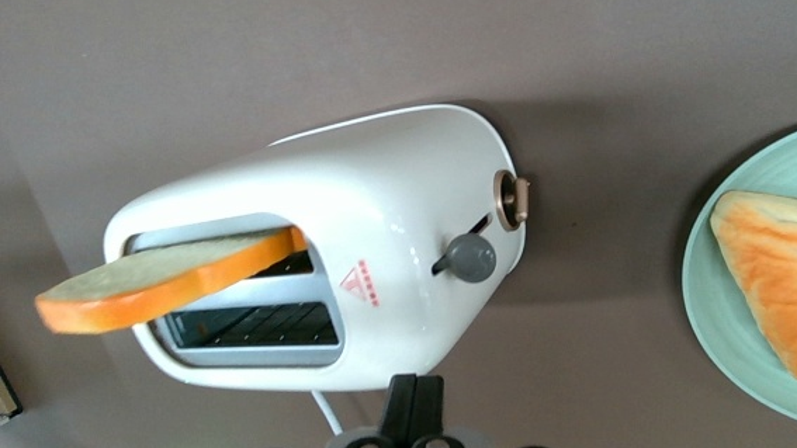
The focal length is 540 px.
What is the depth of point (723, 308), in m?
0.34
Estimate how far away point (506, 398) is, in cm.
44.5
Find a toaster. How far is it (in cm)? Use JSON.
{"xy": [404, 200], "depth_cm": 25.2}
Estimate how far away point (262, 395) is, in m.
0.57
